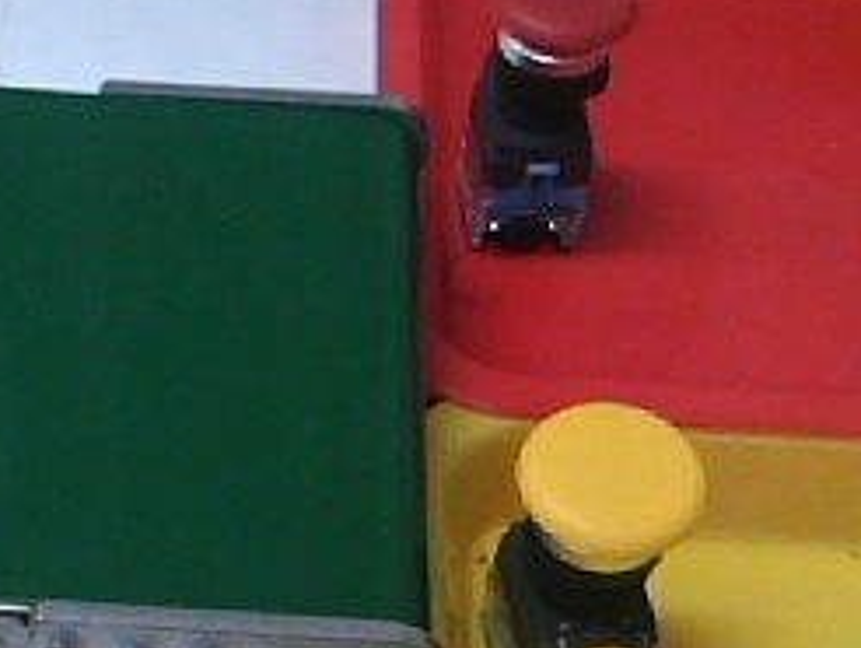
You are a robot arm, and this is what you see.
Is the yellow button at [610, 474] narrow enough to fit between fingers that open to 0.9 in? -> no
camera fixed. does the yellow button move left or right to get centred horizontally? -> left
